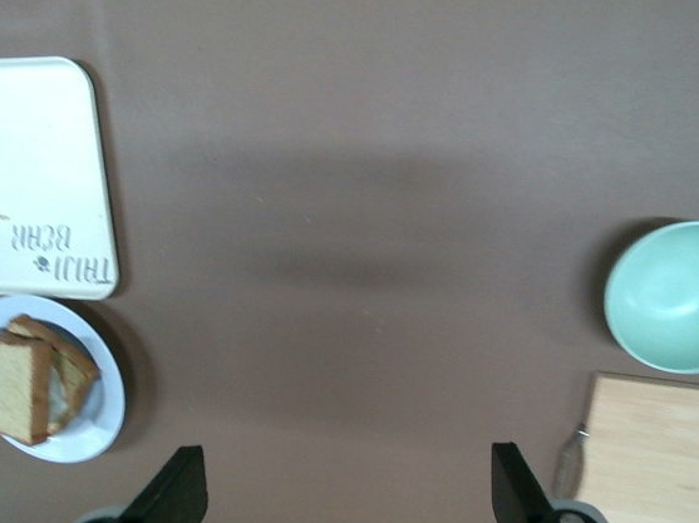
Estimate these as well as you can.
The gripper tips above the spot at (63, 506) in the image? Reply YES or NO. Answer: YES.
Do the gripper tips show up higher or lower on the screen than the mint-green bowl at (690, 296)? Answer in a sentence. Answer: The gripper tips are lower in the image.
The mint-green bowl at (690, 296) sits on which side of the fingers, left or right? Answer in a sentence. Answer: To line up with the mint-green bowl at (690, 296), the gripper must shift right.
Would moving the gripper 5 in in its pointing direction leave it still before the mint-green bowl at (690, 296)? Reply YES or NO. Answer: YES
